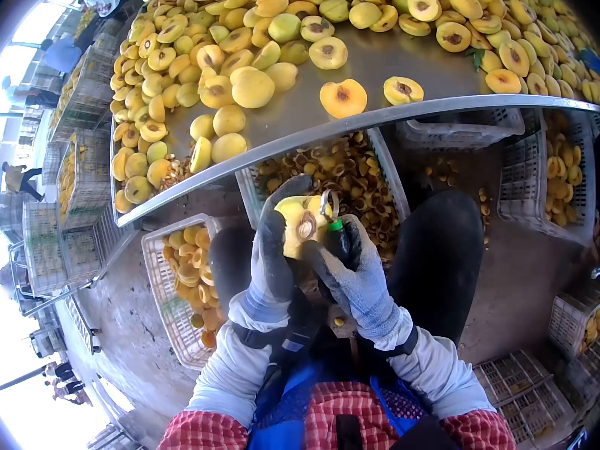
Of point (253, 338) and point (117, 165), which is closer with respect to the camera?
point (253, 338)

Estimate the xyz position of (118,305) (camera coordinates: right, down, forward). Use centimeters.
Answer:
(-138.2, 59.9, 126.5)

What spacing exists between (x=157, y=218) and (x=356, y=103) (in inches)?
41.05

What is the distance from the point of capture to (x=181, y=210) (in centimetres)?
96.0

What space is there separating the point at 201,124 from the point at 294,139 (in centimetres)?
21.1

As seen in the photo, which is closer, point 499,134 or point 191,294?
point 499,134

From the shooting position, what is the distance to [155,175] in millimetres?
427

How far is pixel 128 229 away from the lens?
896mm

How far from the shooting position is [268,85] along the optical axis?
0.343 metres

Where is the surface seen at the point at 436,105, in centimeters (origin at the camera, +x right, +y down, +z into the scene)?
(19.7, -17.4, 25.7)

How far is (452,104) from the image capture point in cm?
24.8

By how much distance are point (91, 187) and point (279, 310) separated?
1.118 metres

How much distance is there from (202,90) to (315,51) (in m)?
0.229

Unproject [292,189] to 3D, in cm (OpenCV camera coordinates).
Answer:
(-0.8, -3.9, 25.1)

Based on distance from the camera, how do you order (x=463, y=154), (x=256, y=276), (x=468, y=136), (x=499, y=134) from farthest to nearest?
(x=463, y=154)
(x=468, y=136)
(x=499, y=134)
(x=256, y=276)

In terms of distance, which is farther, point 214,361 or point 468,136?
point 468,136

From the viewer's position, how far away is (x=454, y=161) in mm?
631

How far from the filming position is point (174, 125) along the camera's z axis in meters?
0.469

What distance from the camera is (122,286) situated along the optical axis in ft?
4.022

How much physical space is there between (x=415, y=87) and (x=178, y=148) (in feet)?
1.621

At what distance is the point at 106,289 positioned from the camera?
1310mm

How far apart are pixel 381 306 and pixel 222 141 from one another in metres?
0.358

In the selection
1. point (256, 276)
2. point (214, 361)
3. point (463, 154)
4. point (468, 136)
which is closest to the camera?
point (256, 276)
